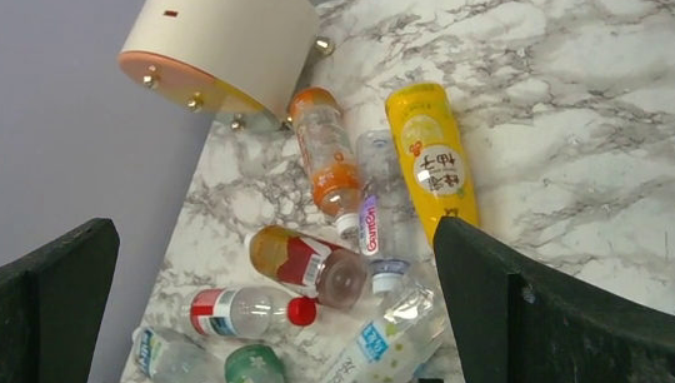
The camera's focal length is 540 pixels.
Looking through the camera, point x=88, y=361 is about 127 mm away.
Point x=521, y=259 is at a depth of 110 mm.
In the real scene, point x=35, y=378 and point x=58, y=76 are separated by 866 mm, point to point.
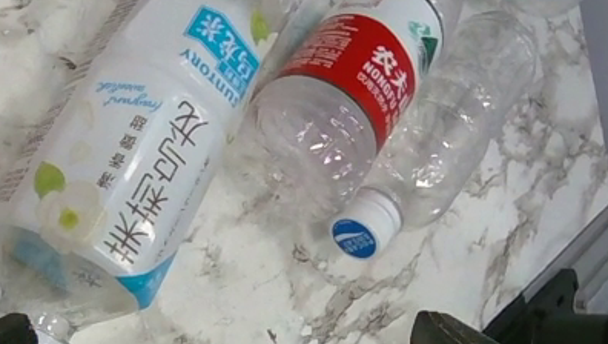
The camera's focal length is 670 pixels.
Looking through the camera, point x=564, y=249 is about 618 mm away.
Point x=403, y=267 is at a depth of 426 mm.
In the real scene, point x=324, y=72 and point x=447, y=9 are separated by 101 mm, point to point.
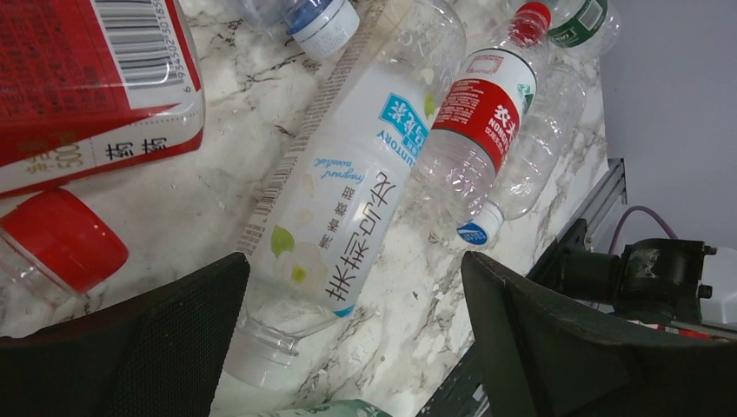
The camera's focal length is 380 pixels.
Looking through the camera, point x=27, y=121 is about 86 mm away.
Point x=690, y=261 is at a depth of 388 mm.
In the real scene, point x=362, y=334 and point x=690, y=261 are separated by 364 mm, point to point.
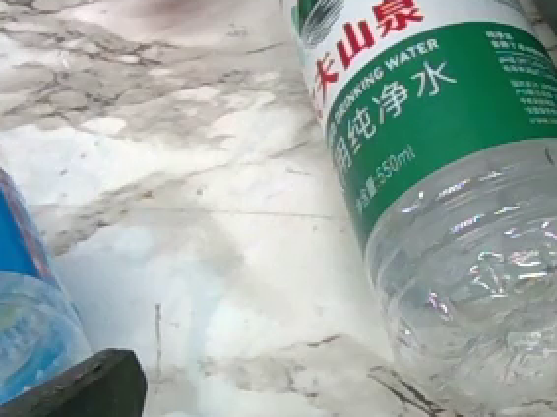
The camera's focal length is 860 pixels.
Looking through the camera, point x=520, y=185 is about 171 mm away.
Point x=347, y=388 is at a depth of 217 mm.
In the real scene, point x=260, y=270 and point x=349, y=331 are separated by 32 mm, point to point.
